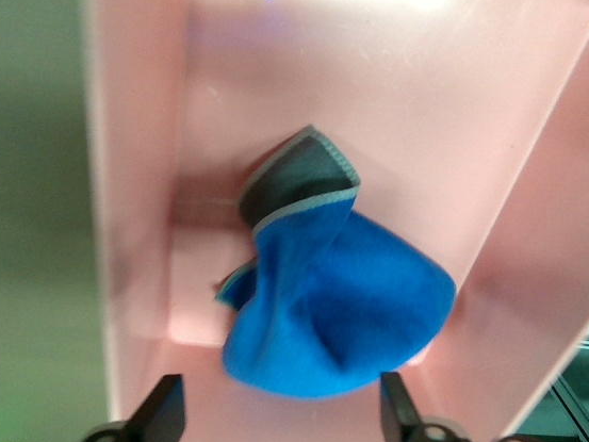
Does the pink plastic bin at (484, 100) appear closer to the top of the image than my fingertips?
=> Yes.
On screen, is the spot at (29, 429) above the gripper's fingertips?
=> No.
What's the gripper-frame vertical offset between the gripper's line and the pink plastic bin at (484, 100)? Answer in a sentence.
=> From the hand camera's perspective, the pink plastic bin is offset from the gripper centerline by 0.129 m up.
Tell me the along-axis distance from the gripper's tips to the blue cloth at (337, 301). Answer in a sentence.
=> The remaining forward travel before the fingers are even with the blue cloth is 0.085 m.
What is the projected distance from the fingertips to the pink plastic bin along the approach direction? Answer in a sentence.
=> The axial distance from the jaws to the pink plastic bin is 0.092 m.
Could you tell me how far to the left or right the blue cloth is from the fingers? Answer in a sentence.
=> The sideways correction needed to align the end effector with the blue cloth is 0.028 m right.
